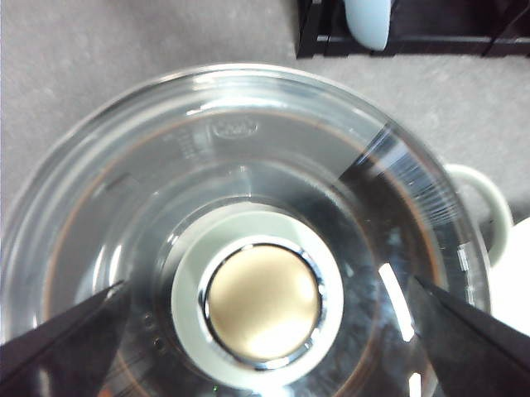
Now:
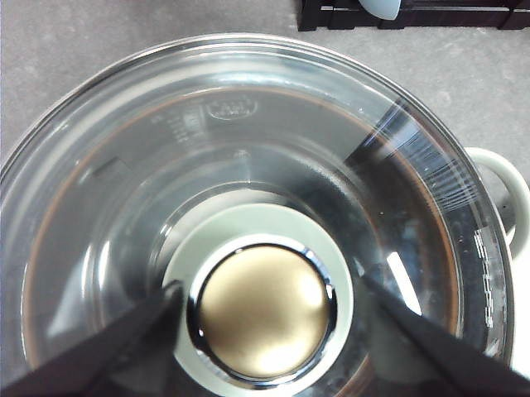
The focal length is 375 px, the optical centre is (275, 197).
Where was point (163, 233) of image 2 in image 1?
[170, 242]
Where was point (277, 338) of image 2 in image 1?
[274, 325]
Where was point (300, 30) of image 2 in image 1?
[298, 57]
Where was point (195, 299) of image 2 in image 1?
[203, 291]
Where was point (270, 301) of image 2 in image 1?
[269, 293]
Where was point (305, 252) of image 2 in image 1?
[300, 253]
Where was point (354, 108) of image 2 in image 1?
[346, 130]
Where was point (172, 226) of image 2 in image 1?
[179, 235]
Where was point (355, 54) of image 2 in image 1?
[349, 79]
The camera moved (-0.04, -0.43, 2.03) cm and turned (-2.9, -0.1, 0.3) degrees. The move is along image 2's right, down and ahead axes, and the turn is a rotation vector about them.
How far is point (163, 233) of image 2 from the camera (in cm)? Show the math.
Match in image 1: (170, 242)
Lens distortion: small
With the camera's turn undone = (170, 242) rotated by (2.9, 0.1, -0.3) degrees = (171, 223)
Parallax in y = 223 - 233 = -10 px
Pixels from centre = 223 - 197 = 26 px
Depth = (focal length · move down - pixels from centre · move ahead) / parallax = (375 · (-0.43) - 26 · 2.03) / (-10) = (-161.25 - 52.78) / (-10) = -214.03 / (-10) = 21.4 cm
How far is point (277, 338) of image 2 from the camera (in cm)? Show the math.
Match in image 1: (274, 325)
Lens distortion: small
With the camera's turn undone = (274, 325) rotated by (2.9, 0.1, -0.3) degrees = (275, 304)
Parallax in y = 304 - 338 = -34 px
Pixels from centre = 304 - 197 = 107 px
Depth = (focal length · move down - pixels from centre · move ahead) / parallax = (375 · (-0.43) - 107 · 2.03) / (-34) = (-161.25 - 217.21) / (-34) = -378.46 / (-34) = 11.1 cm
